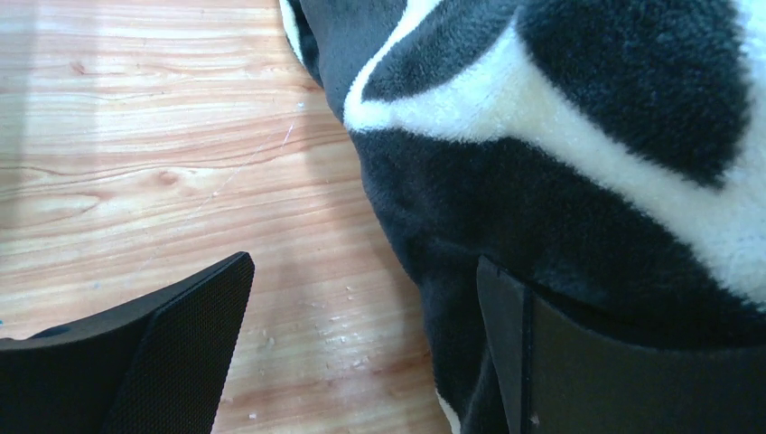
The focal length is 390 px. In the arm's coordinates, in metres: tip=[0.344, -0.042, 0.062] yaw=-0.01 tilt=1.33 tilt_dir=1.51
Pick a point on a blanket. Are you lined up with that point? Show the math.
Blanket: at (578, 136)
Where the gripper would land if it went straight down: (349, 296)
Gap right in the image ≈ 0.029 m
Gap up in the image ≈ -0.002 m
Image right, in the arm's axes = (cos(yaw), sin(yaw)) = (cos(-0.01), sin(-0.01)) = (1.000, -0.010)
Image up, in the arm's axes = (-sin(yaw), cos(yaw)) = (0.010, 1.000)
Move = gap right × image right + gap up × image up = 0.029 × (1.000, -0.010) + (-0.002) × (0.010, 1.000) = (0.029, -0.002) m
Goal = tip + move = (0.344, -0.042) + (0.029, -0.002) = (0.373, -0.044) m
Length of the move = √(0.029² + (-0.002)²) = 0.029 m
Lined up (within 0.02 m)? 0.029 ≥ 0.02, so no
